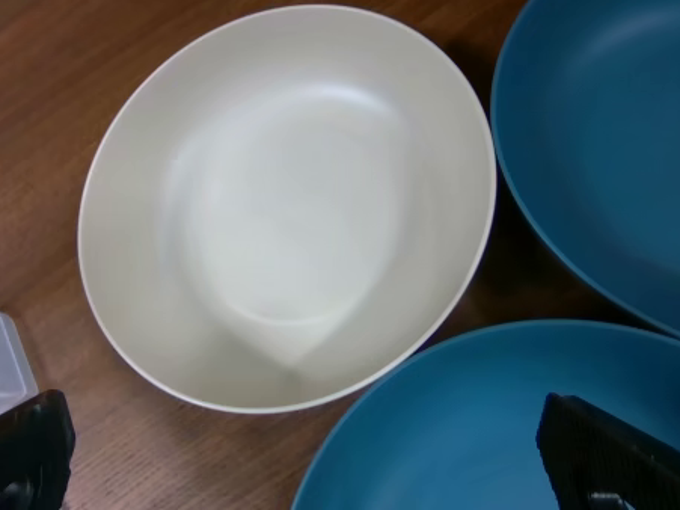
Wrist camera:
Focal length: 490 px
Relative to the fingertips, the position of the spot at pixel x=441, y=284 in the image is higher.
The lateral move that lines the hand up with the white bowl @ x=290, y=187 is 0.017 meters to the left.
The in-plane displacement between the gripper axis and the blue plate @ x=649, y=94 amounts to 0.164 meters to the right and 0.035 meters up.
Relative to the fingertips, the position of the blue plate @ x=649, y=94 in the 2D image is higher.
